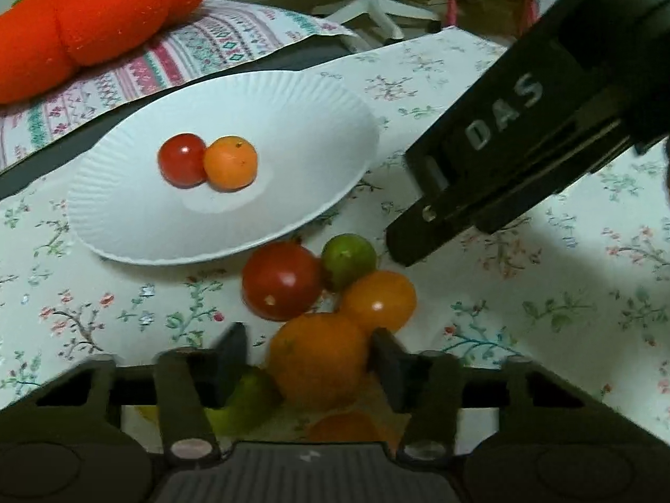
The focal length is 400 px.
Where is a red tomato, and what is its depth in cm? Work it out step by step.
Location: (181, 154)
Edges: (181, 133), (181, 187)
Size in pixels = 187 − 133 = 54 px
Physical size ≈ 3.7 cm
Distance = focal length × physical size / size in pixels = 400 × 3.7 / 54 = 27.4 cm
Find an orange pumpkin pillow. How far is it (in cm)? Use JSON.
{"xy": [104, 10], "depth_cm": 28.8}
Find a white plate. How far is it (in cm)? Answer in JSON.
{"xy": [313, 135], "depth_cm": 27.0}
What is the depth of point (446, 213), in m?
0.088
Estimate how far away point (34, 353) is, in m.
0.188
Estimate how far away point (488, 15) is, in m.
1.371
